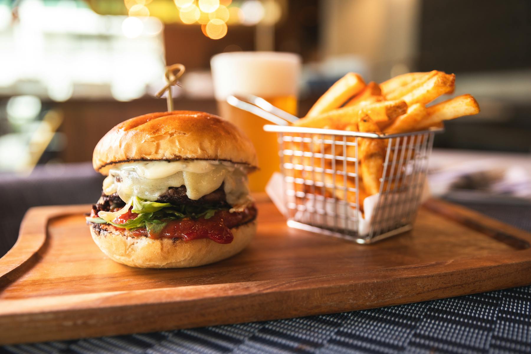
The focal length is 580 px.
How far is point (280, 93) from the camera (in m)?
0.57
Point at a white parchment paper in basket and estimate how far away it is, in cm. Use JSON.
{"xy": [329, 207], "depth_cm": 42.9}
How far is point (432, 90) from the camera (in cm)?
37.0
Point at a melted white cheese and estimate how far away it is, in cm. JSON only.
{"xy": [178, 176], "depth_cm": 36.4}
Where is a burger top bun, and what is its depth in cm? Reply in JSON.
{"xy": [173, 140], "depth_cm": 35.3}
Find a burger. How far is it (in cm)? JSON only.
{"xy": [174, 190], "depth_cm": 36.6}
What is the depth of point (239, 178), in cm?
40.0
